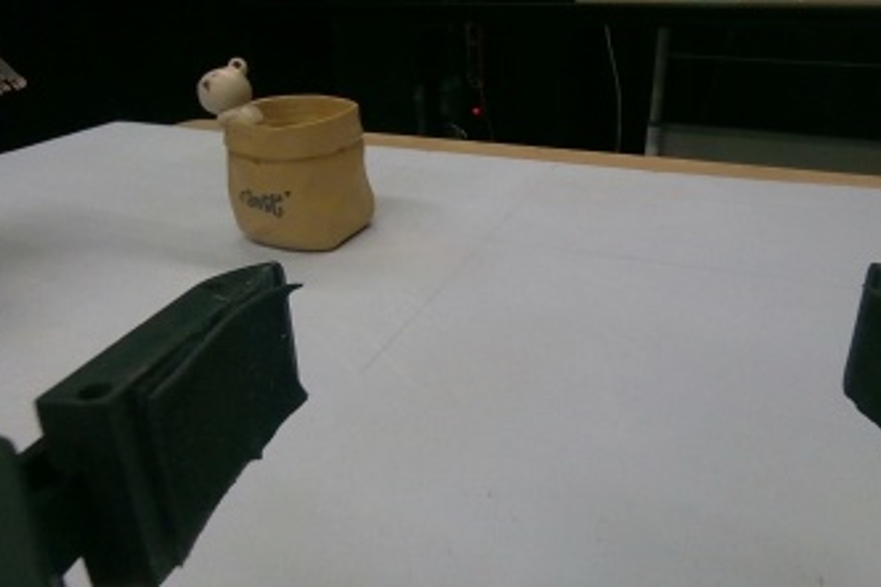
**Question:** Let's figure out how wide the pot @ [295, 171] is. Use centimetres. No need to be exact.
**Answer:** 8 centimetres or so.

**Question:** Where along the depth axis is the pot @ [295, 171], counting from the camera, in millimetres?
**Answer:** Its depth is about 317 millimetres.

